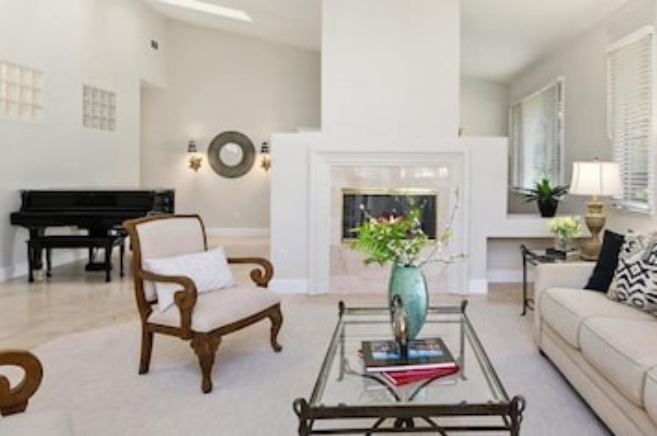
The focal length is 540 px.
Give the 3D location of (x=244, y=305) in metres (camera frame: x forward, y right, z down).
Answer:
(3.37, -0.47, 0.51)

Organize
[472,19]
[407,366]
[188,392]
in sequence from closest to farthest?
[407,366]
[188,392]
[472,19]

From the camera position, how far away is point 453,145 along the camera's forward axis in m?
5.19

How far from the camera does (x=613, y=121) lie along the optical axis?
14.7 ft

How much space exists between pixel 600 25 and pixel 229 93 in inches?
254

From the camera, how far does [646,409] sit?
6.01 ft

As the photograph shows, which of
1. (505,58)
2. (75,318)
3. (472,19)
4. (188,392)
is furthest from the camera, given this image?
(505,58)

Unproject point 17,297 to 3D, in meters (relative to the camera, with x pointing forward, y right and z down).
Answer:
(5.62, -2.79, 0.71)

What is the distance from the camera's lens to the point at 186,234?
146 inches

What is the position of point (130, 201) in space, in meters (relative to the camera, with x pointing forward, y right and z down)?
(6.33, -2.07, -0.20)

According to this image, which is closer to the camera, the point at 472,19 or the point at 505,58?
the point at 472,19

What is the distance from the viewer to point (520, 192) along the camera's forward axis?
7.20 meters

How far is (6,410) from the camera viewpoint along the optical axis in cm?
190

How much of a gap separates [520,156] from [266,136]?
4.34 metres

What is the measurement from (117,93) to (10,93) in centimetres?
198

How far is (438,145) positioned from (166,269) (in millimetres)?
2922

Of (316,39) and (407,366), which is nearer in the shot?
(407,366)

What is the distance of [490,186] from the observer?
17.2ft

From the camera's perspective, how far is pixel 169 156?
974 centimetres

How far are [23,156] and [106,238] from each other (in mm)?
1384

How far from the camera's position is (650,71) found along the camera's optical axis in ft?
12.3

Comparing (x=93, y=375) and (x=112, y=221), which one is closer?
(x=93, y=375)

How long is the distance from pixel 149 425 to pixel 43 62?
17.9 feet
